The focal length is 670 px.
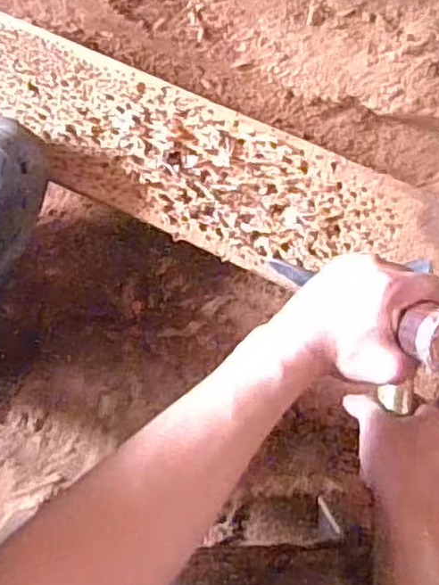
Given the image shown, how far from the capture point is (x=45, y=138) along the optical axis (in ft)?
1.894

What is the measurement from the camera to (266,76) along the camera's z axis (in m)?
0.621

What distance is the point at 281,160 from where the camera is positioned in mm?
578

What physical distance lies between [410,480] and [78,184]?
35.2 centimetres

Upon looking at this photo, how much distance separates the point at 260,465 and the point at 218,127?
1.053ft

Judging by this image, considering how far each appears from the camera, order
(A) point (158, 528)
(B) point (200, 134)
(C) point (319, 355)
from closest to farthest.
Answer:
1. (A) point (158, 528)
2. (C) point (319, 355)
3. (B) point (200, 134)

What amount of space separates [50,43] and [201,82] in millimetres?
150

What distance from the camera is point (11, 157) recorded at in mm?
534

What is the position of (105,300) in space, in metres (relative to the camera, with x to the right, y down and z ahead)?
(-0.105, 0.006, 0.629)

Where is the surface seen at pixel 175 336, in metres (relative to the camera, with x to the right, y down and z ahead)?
(-0.040, 0.038, 0.627)

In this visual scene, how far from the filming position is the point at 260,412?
1.321 feet

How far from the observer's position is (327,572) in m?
0.529

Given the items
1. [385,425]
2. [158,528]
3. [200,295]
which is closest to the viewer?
[158,528]

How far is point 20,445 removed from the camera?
65.4 centimetres

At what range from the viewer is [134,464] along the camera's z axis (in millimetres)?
362

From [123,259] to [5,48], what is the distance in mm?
221

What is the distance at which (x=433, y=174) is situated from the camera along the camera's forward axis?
64.5 centimetres

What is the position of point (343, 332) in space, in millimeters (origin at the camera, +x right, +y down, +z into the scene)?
(78, 24, 429)

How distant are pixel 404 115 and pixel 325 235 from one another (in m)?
0.153

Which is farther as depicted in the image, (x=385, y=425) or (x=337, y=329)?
(x=385, y=425)

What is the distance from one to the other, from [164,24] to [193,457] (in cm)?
41.6

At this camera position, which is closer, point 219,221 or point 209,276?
point 219,221

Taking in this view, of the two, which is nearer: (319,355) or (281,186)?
(319,355)
